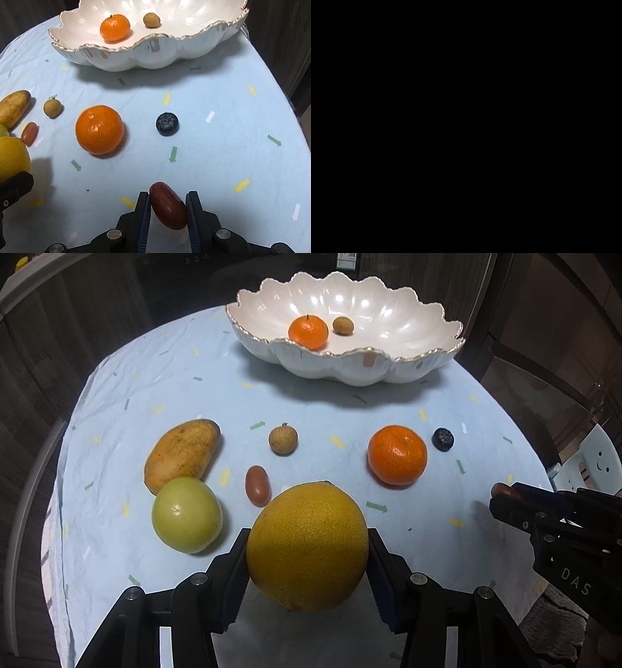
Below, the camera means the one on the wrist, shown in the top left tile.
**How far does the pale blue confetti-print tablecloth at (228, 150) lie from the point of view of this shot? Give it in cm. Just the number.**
16.2

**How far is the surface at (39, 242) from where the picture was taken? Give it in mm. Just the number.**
134

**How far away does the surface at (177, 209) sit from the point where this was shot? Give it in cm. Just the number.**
10.2

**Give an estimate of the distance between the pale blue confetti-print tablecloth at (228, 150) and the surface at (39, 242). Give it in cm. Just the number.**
19.5

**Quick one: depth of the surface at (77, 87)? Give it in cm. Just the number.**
24.1

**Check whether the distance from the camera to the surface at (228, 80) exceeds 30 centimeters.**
No.

